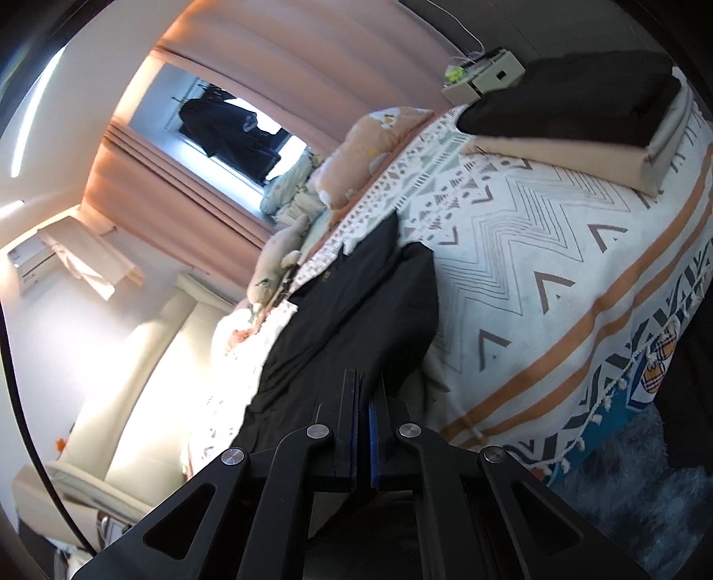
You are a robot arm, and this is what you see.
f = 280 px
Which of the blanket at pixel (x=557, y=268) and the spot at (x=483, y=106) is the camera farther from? The spot at (x=483, y=106).
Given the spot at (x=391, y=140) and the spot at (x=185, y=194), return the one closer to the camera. The spot at (x=391, y=140).
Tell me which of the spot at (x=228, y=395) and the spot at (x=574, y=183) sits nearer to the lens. The spot at (x=574, y=183).
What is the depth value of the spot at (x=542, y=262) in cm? 21.8 centimeters.
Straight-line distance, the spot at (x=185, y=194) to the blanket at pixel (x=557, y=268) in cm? 214.2 centimeters.
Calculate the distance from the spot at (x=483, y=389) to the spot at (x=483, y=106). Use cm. 39.4 centimeters.
